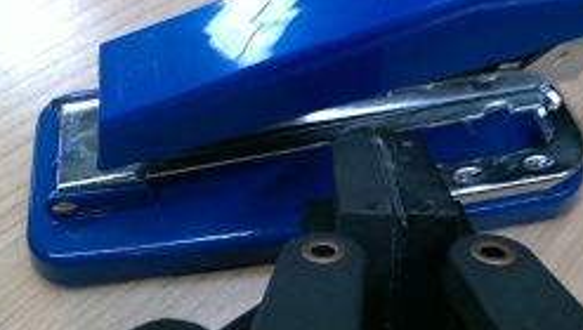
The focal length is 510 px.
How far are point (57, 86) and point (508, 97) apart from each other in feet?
0.398

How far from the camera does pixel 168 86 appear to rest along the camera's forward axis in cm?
9.6

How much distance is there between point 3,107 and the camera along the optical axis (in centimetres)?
14.3

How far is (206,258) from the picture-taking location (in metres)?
0.113

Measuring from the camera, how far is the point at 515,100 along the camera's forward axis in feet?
0.394

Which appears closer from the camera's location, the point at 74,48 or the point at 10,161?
the point at 10,161

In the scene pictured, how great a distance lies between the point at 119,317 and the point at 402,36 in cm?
8.1

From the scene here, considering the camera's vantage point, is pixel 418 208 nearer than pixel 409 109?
Yes

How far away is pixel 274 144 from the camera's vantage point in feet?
0.368

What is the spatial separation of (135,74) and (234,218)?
0.119 feet

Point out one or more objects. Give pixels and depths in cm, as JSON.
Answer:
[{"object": "metal channel", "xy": [437, 104], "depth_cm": 11.7}]

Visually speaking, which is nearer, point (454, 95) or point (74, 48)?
point (454, 95)

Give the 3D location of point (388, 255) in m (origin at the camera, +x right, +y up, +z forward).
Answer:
(0.013, -0.012, 0.067)

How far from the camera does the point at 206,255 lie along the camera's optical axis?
0.368 feet

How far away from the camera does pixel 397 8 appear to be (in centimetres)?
8.9

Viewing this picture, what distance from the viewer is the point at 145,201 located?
0.113 meters

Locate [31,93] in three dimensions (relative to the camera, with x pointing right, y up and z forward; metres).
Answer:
(-0.072, 0.020, 0.147)
